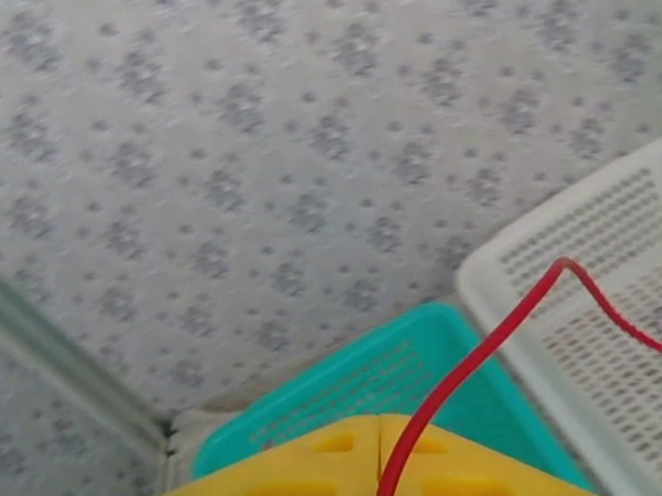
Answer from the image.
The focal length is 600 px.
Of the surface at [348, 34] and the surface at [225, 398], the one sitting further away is the surface at [225, 398].
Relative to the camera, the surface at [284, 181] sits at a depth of 0.587 m.
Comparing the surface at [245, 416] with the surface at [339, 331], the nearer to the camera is the surface at [245, 416].
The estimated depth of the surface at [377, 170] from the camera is 0.589 m.
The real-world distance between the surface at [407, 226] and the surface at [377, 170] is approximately 0.078 m.
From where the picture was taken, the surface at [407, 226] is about 0.633 m away.
